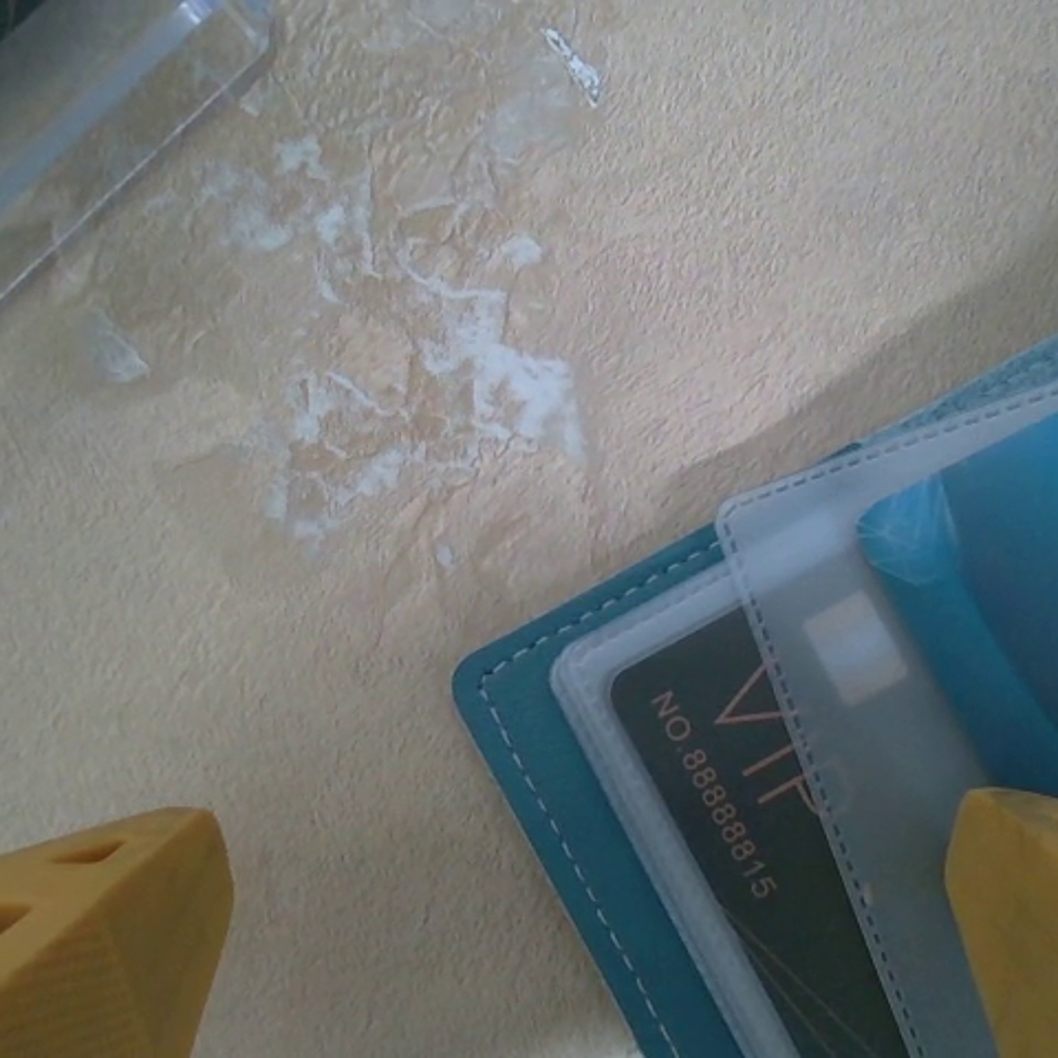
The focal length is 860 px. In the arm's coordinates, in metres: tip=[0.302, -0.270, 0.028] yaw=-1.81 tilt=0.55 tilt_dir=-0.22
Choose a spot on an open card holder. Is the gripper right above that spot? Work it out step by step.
Open card holder: pixel (538, 739)
Going straight down, the gripper lands at: (580, 823)
Error right in the image ≈ -0.004 m
Error up in the image ≈ 0.009 m
Image right, in the arm's axes = (cos(yaw), sin(yaw)) = (cos(-1.81), sin(-1.81)) = (-0.237, -0.972)
Image up, in the arm's axes = (-sin(yaw), cos(yaw)) = (0.972, -0.237)
Move = error right · image right + error up · image up = -0.004 · (-0.237, -0.972) + 0.009 · (0.972, -0.237) = (0.010, 0.002) m
Goal = tip + move = (0.302, -0.270) + (0.010, 0.002) = (0.312, -0.268) m
Length of the move = √(0.010² + 0.002²) = 0.010 m
Lined up (within 0.02 m)? 0.010 < 0.02, so yes
